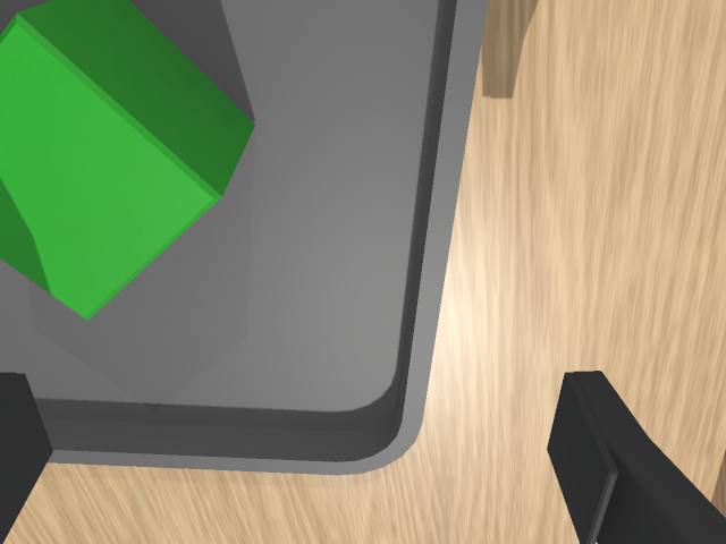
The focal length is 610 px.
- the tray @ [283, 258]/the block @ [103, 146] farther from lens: The tray.
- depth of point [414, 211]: 15.8cm.
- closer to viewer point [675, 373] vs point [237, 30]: Point [237, 30].
